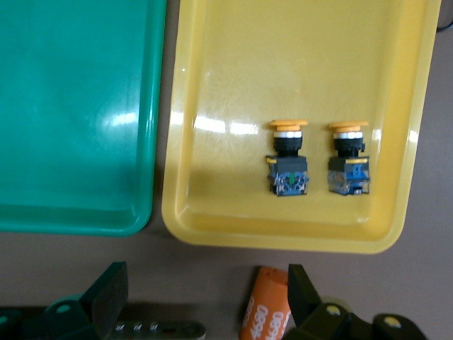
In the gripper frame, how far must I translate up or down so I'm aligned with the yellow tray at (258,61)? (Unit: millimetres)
161 millimeters up.

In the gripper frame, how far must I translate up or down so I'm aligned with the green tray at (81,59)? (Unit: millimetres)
157 millimeters up.

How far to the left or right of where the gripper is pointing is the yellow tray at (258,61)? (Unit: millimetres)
45 millimeters to the right.

